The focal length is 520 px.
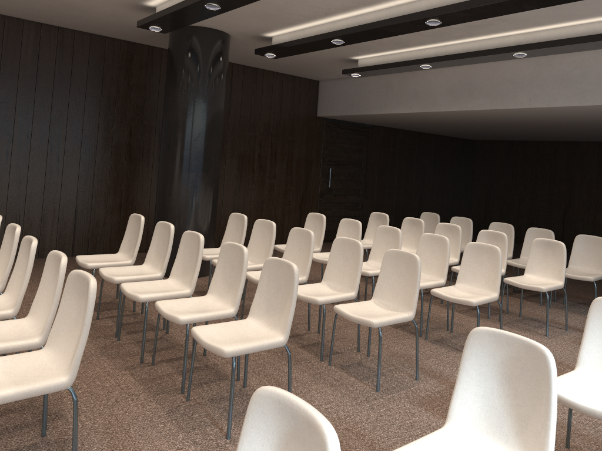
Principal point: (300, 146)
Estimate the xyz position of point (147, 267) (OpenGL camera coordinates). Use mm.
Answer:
(-1412, -1117, -4731)

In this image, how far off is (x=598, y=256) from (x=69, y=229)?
6884 mm

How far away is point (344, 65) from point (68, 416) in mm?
6407

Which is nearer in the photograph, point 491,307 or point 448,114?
point 491,307

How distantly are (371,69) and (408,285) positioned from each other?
4.03 meters

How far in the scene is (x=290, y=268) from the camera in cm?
322

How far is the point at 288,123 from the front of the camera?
9.56 m

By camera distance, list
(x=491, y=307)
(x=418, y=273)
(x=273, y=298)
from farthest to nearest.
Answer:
(x=491, y=307), (x=418, y=273), (x=273, y=298)

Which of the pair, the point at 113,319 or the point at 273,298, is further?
the point at 113,319

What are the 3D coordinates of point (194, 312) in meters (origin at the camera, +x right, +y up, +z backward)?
(-0.72, -1.13, -3.48)

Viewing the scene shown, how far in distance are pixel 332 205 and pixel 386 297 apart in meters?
6.27

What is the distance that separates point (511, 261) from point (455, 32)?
118 inches

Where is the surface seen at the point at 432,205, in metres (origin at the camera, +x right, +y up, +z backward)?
(3.14, -1.42, -12.32)

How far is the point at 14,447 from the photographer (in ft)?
8.47

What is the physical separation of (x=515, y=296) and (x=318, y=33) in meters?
4.23

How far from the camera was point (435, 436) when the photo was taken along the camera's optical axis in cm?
206

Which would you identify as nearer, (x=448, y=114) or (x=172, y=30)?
(x=172, y=30)

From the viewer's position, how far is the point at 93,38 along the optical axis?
7.31m

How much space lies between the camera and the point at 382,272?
414cm

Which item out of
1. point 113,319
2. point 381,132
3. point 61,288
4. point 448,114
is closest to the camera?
point 61,288

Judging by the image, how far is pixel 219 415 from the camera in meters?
3.05

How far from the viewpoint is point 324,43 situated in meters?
5.91

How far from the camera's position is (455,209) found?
1294 cm
